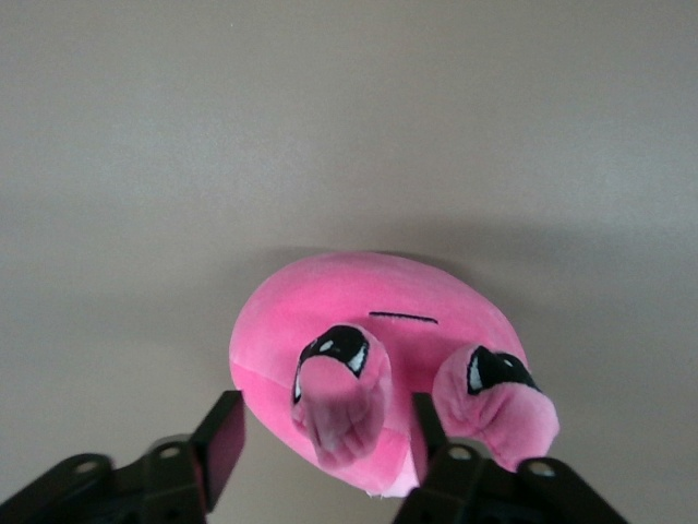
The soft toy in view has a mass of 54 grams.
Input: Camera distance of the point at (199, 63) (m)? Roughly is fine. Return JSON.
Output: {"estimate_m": 0.31}
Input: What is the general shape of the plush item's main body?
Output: Its main body is rounded, roughly like an oval.
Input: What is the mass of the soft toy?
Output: The mass of the soft toy is 54 grams.
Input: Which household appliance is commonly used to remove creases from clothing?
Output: An iron.
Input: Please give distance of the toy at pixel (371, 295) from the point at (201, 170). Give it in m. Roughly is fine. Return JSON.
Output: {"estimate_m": 0.19}
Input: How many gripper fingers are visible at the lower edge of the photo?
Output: Two gripper fingers are visible.
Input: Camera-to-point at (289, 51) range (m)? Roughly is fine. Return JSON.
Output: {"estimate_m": 0.31}
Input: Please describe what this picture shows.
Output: The picture shows a pink plush toy with protruding eyes resting on a plain greyish surface, with the black fingers of a gripper in front of it.
